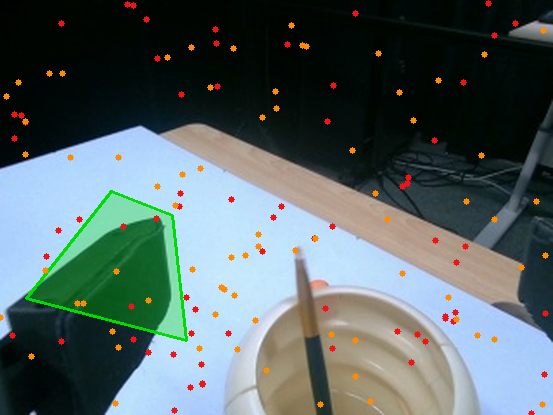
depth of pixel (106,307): 69 millimeters.
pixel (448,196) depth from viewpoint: 1659 millimeters.
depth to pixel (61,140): 1081 millimeters.
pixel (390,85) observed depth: 1457 millimeters.
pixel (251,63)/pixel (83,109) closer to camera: Pixel (83,109).
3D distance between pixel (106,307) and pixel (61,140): 1173 millimeters.
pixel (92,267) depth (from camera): 72 millimeters.
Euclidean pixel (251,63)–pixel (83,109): 602 millimeters.
